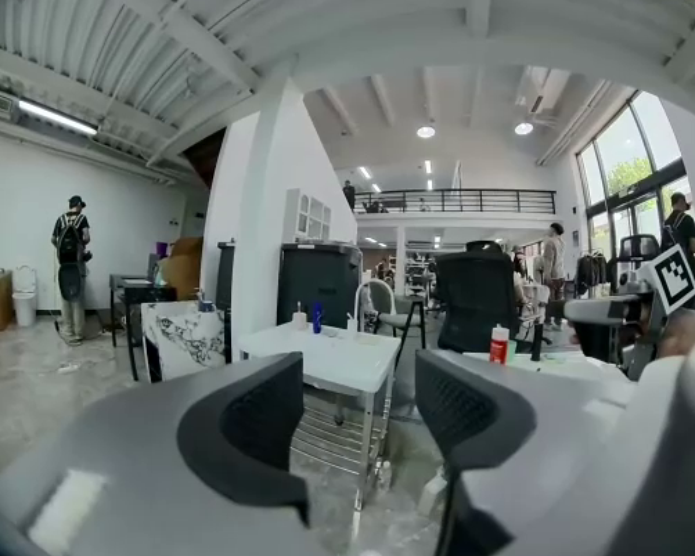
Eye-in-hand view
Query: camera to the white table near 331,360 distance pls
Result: 86.3 cm
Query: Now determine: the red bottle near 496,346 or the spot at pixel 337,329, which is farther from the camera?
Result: the spot at pixel 337,329
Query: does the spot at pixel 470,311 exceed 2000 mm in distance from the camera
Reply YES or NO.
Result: NO
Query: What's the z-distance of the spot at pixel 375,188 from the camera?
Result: 694.4 cm
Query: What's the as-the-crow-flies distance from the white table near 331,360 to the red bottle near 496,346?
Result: 63.6 cm
